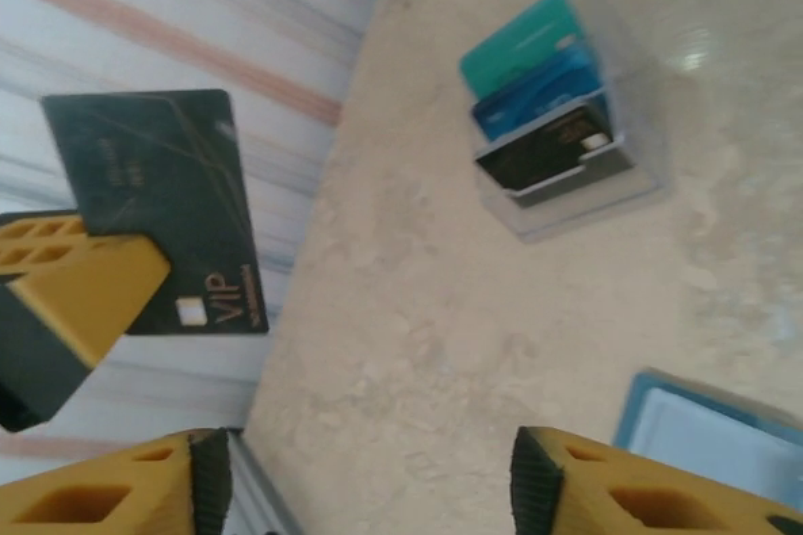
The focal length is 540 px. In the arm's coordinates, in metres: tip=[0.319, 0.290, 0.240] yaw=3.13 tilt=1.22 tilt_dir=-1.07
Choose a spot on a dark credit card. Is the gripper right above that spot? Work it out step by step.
Dark credit card: at (150, 159)
Going straight down, the gripper lands: right of the picture
Gap right in the picture ≈ -0.057 m
Gap up in the picture ≈ 0.084 m
Picture right, in the arm's axes = (cos(yaw), sin(yaw)) = (cos(3.13), sin(3.13)) = (-1.000, 0.012)
Picture up, in the arm's axes = (-sin(yaw), cos(yaw)) = (-0.012, -1.000)
Move = gap right × picture right + gap up × picture up = -0.057 × (-1.000, 0.012) + 0.084 × (-0.012, -1.000) = (0.056, -0.085) m
Goal = tip + move = (0.319, 0.290) + (0.056, -0.085) = (0.375, 0.205) m
Length of the move = √(0.056² + (-0.085)²) = 0.102 m
Lined up (within 0.02 m)? 0.102 ≥ 0.02, so no
